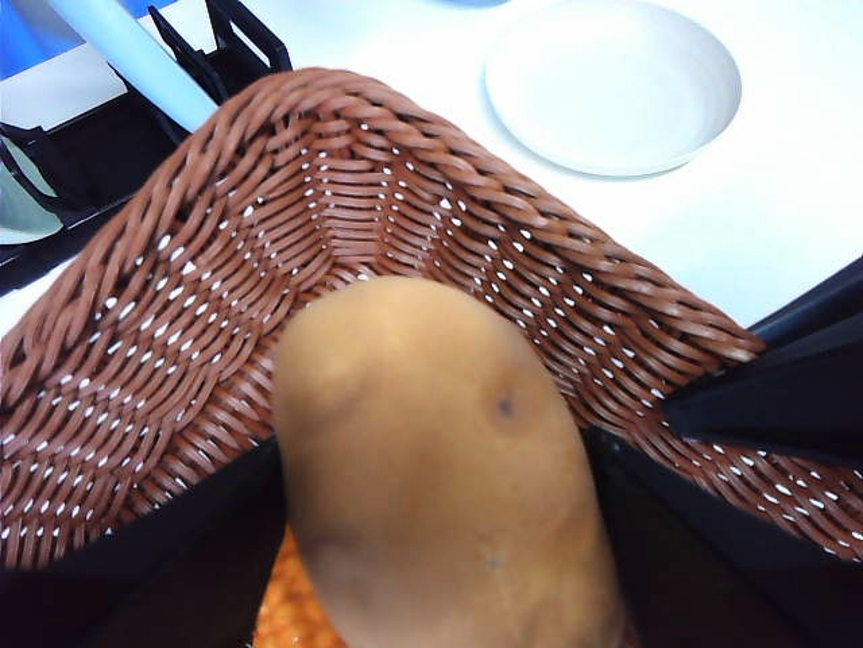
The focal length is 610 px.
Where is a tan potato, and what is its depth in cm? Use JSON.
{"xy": [438, 461], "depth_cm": 9.5}
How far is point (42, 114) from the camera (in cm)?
52.7
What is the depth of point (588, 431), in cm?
13.1
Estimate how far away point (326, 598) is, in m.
0.099
